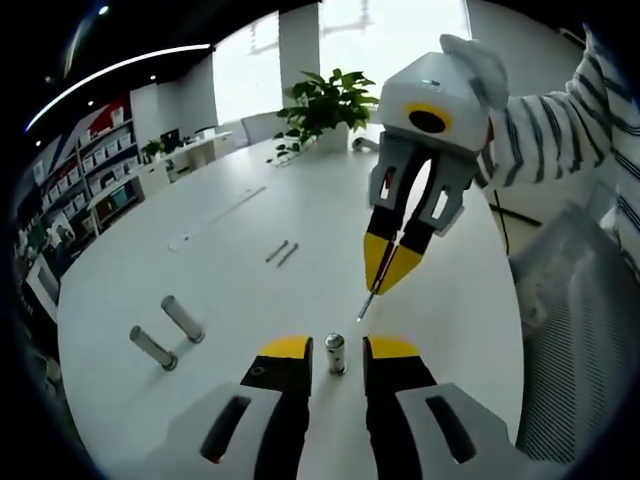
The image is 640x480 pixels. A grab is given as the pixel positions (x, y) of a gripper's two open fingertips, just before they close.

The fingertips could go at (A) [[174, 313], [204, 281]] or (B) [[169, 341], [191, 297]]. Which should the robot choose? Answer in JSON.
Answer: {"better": "B", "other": "finger_hits_object"}

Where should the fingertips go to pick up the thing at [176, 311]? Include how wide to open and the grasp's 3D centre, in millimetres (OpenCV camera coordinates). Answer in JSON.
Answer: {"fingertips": [[167, 337], [196, 300]], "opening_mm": 59, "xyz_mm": [-169, 81, 179]}

